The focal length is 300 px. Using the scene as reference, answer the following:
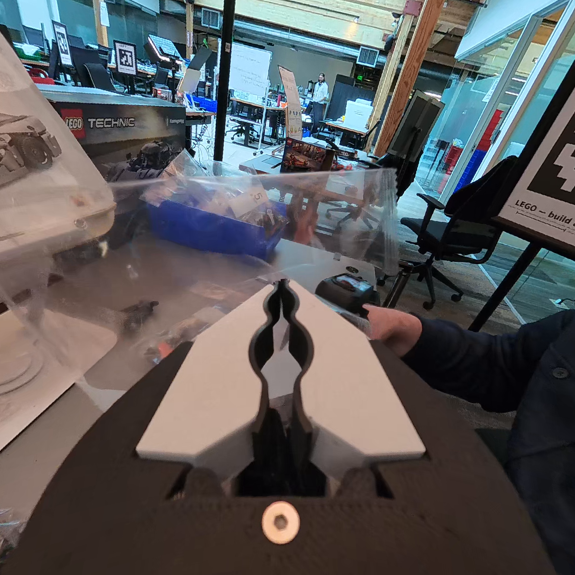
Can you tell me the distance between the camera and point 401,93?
11.757 feet

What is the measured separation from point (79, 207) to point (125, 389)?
223 millimetres

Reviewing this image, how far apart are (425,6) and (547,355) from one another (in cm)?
423.4

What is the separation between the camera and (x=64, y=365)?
1.218 feet

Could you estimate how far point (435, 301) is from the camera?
7.881 ft

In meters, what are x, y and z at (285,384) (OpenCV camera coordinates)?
(-0.003, 0.125, 0.366)

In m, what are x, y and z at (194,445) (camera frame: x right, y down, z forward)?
(-0.020, 0.034, 0.061)

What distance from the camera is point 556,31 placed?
3268mm

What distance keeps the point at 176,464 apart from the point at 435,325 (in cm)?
45.4

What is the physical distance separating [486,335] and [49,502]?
21.34 inches

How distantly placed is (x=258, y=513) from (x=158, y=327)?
18.45 inches

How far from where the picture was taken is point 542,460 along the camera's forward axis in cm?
31.0

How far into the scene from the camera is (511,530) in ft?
0.16

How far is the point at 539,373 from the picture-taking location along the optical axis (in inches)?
14.24

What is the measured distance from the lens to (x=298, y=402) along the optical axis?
0.237 ft

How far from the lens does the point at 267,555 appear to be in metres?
0.04

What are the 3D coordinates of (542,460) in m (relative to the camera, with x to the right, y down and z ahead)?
(0.275, 0.188, 0.310)
